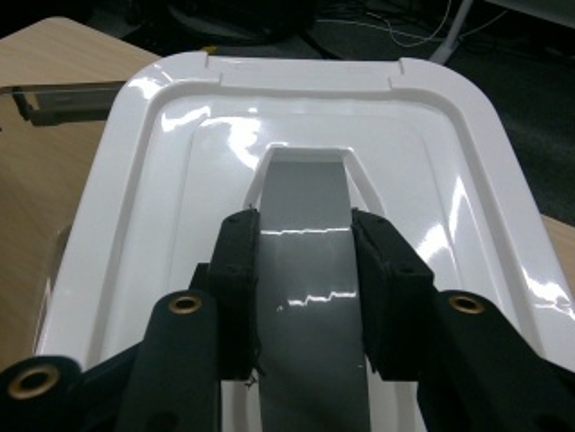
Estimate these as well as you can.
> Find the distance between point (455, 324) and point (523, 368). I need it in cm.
1.2 cm
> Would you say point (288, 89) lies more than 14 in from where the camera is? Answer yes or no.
no
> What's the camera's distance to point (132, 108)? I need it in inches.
6.6 in
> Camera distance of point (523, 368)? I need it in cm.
5.8 cm
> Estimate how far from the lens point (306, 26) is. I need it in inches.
72.6 in
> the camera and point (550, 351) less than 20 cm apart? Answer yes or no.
yes
